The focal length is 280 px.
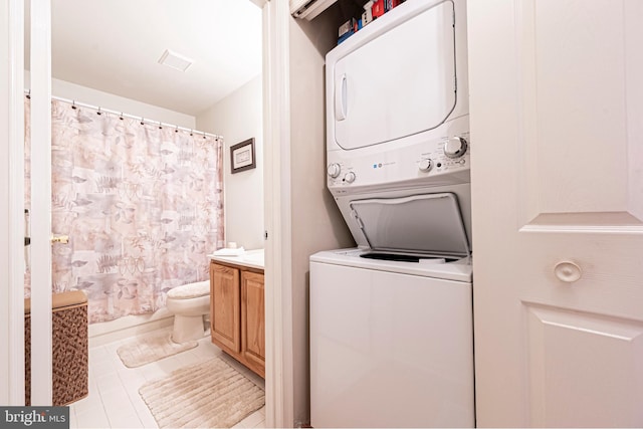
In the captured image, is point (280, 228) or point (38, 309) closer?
point (38, 309)

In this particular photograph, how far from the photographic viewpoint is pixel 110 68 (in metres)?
2.44

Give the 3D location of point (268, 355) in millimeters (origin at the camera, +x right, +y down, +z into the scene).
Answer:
(-246, 656, 1283)

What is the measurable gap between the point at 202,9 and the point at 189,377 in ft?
8.01

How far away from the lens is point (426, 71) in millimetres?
1008

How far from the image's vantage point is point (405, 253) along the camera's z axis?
4.26ft

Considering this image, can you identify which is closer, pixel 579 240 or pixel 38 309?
pixel 579 240

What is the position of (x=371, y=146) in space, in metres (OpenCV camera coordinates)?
(0.21, -0.29, 1.18)

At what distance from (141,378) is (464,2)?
264cm

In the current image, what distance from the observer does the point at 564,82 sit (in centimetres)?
66

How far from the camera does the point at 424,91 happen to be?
101 centimetres

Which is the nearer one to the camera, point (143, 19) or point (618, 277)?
point (618, 277)

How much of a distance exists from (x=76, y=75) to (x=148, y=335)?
2476mm

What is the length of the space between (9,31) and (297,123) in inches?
36.2

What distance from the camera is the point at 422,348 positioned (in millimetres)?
887

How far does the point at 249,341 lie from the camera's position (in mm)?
1777

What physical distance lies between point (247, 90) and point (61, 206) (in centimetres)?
184

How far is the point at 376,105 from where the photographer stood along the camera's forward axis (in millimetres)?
1160

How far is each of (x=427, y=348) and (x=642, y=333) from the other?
48 centimetres

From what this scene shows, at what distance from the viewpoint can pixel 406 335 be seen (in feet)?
3.03

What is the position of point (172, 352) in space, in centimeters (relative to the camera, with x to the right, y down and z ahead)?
(-119, 110, 220)

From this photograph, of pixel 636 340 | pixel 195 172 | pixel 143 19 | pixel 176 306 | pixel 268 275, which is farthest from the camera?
pixel 195 172

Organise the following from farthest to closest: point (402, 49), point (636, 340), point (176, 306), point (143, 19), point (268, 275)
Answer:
point (176, 306)
point (143, 19)
point (268, 275)
point (402, 49)
point (636, 340)
